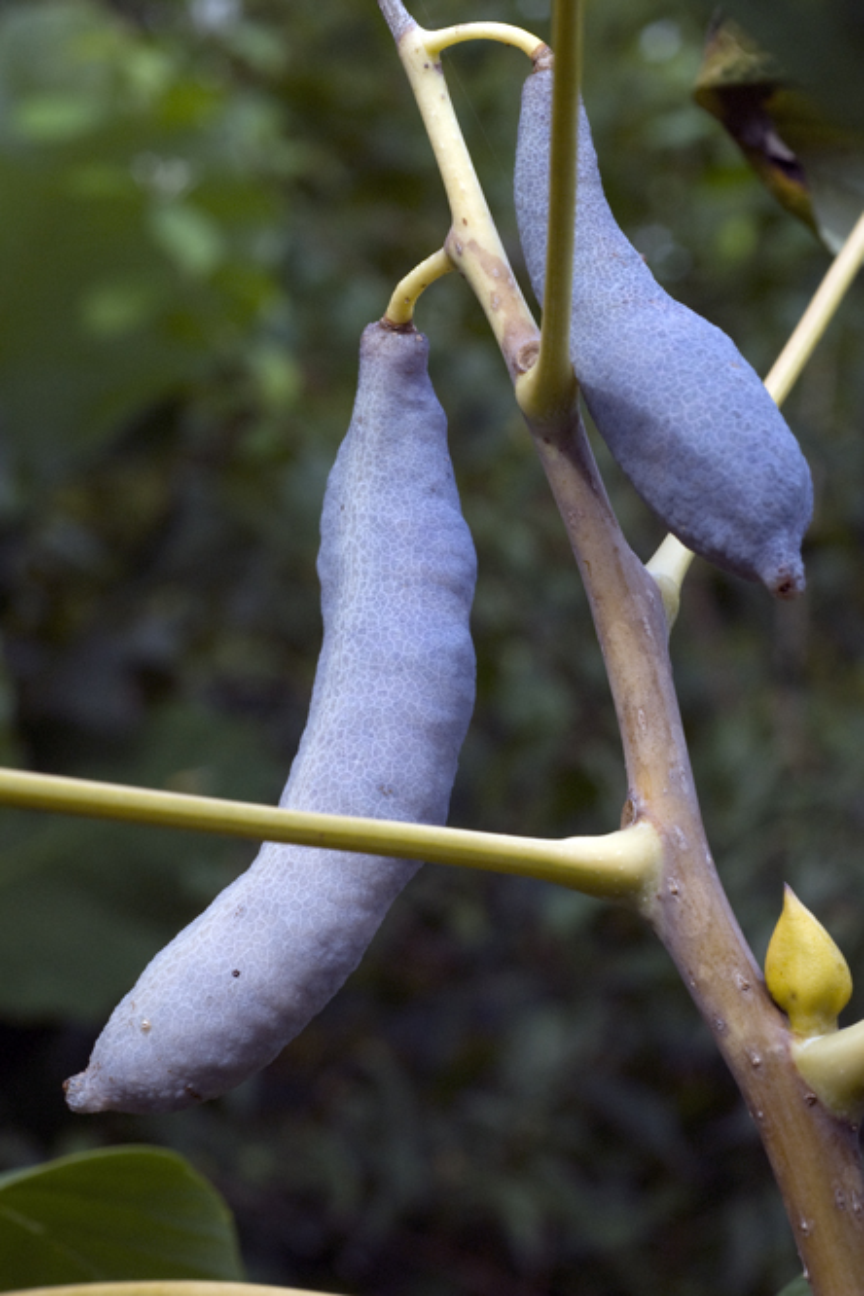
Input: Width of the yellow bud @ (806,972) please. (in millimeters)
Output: approximately 9 millimeters
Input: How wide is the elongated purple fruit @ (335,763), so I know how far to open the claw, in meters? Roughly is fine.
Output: approximately 0.02 meters
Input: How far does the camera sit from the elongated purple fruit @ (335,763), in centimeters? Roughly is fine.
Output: approximately 24 centimeters
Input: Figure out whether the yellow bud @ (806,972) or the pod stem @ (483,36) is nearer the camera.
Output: the yellow bud
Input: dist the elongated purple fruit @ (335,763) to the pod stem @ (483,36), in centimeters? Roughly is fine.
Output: approximately 10 centimeters
